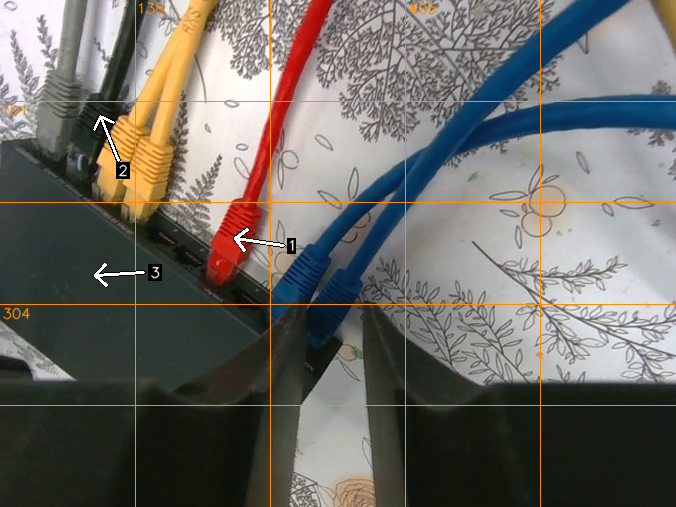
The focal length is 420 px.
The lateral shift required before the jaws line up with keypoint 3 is 99 mm left.
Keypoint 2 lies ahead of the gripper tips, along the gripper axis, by 61 mm.
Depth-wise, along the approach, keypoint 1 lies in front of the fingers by 22 mm.
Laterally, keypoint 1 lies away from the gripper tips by 36 mm left.
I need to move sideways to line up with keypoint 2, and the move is 90 mm left.
